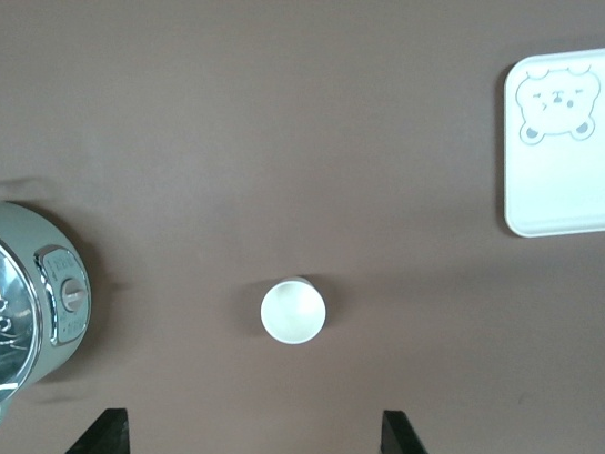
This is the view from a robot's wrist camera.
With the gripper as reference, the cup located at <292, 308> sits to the right.
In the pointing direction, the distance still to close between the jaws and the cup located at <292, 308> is 13.5 inches.
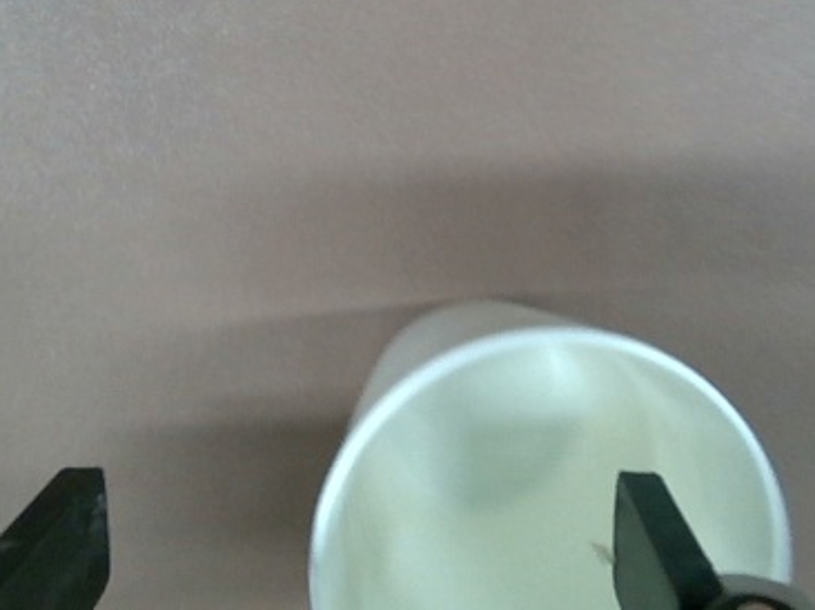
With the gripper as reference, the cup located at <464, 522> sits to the right.
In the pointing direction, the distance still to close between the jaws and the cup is 1.8 inches.
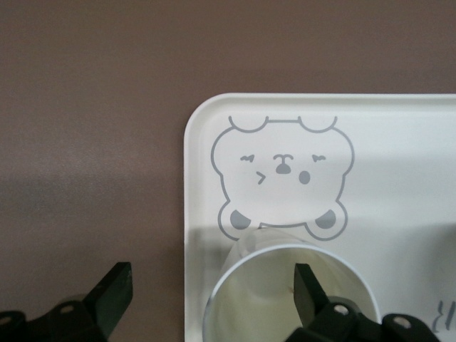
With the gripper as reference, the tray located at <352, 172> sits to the right.
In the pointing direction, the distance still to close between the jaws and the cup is 1.1 inches.
